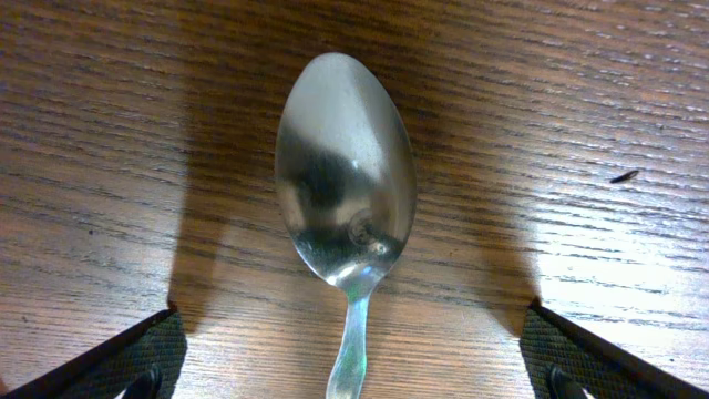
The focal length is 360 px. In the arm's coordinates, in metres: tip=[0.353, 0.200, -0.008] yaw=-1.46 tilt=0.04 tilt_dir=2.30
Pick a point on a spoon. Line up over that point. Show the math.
Spoon: pixel (346, 175)
Spot straight below the gripper: (352, 323)
Error right in the picture ≈ -0.002 m
Error up in the picture ≈ 0.048 m
Picture right, in the arm's axes = (cos(yaw), sin(yaw)) = (cos(-1.46), sin(-1.46)) = (0.111, -0.994)
Picture up, in the arm's axes = (-sin(yaw), cos(yaw)) = (0.994, 0.111)
Move = error right × picture right + error up × picture up = -0.002 × (0.111, -0.994) + 0.048 × (0.994, 0.111) = (0.047, 0.007) m
Goal = tip + move = (0.353, 0.200) + (0.047, 0.007) = (0.400, 0.207) m
Distance to move = √(0.047² + 0.007²) = 0.048 m
Lined up already (within 0.02 m)? 0.048 ≥ 0.02, so no
